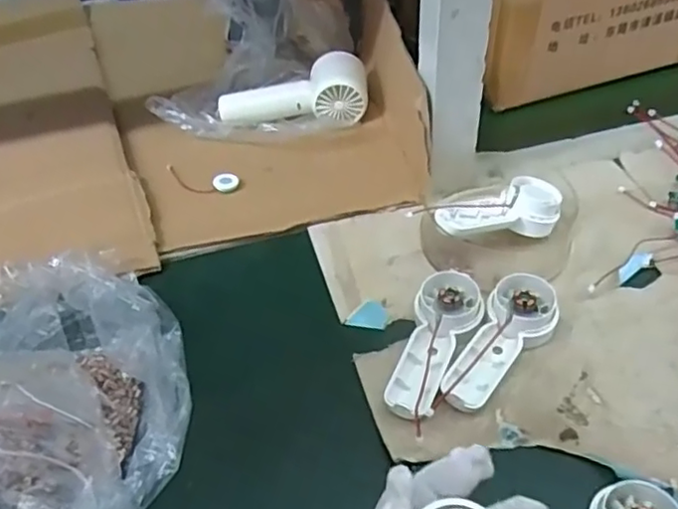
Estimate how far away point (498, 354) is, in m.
0.408
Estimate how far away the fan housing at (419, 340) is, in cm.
42.5
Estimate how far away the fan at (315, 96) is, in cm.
63.7
